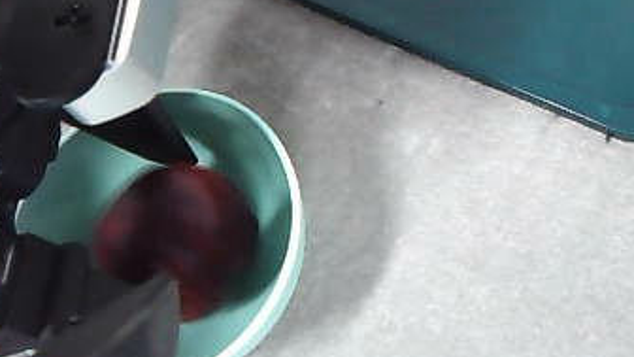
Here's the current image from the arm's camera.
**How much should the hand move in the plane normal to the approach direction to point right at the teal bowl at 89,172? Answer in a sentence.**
It's 13.7 cm to the left and 9.1 cm down.

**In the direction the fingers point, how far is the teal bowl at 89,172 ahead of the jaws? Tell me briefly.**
22.5 cm.

